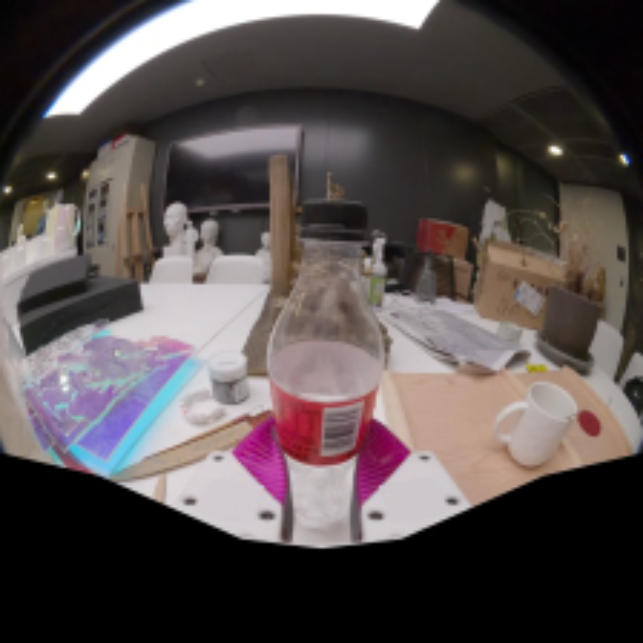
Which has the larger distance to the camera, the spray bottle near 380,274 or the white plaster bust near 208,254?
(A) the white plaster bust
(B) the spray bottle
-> (A) the white plaster bust
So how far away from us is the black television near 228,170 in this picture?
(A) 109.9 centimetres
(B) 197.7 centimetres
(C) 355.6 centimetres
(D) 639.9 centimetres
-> (B) 197.7 centimetres
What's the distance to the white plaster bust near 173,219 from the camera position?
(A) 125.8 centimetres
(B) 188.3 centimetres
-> (B) 188.3 centimetres
